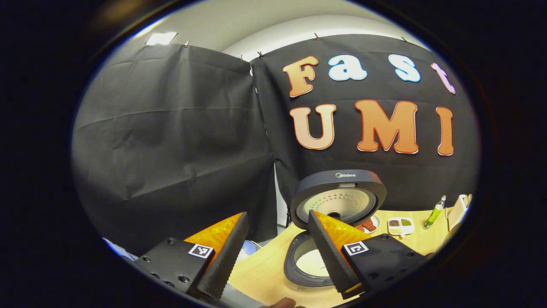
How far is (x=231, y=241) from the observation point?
3.15 inches

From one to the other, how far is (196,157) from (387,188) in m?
1.08

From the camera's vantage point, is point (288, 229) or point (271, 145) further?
point (271, 145)

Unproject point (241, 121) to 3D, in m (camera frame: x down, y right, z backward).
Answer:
(-0.272, -0.236, -0.918)

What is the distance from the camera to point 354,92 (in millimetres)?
596

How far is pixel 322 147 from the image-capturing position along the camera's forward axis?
2.767ft

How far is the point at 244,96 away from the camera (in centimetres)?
97.8

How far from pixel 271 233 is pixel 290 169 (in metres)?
0.87

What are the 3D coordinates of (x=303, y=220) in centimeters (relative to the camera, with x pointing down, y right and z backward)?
(21.6, 8.3, -34.8)

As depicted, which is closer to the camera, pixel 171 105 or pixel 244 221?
pixel 244 221

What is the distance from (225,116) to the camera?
804mm

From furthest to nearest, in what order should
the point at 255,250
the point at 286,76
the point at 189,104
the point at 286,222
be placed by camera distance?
1. the point at 286,222
2. the point at 255,250
3. the point at 286,76
4. the point at 189,104

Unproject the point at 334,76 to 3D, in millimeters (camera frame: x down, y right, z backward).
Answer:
(-548, 368, -648)

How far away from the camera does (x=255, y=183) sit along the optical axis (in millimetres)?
991

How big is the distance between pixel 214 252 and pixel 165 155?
627mm

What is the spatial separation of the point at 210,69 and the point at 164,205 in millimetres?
981

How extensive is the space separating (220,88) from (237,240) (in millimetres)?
980

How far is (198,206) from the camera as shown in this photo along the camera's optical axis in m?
0.60

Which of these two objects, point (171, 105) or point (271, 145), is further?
point (271, 145)

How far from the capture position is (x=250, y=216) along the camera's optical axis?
1.00 metres

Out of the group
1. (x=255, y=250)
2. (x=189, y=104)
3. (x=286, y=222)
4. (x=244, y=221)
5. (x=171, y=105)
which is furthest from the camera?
(x=286, y=222)

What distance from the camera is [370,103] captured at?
1.792 feet

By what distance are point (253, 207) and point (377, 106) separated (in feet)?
3.79
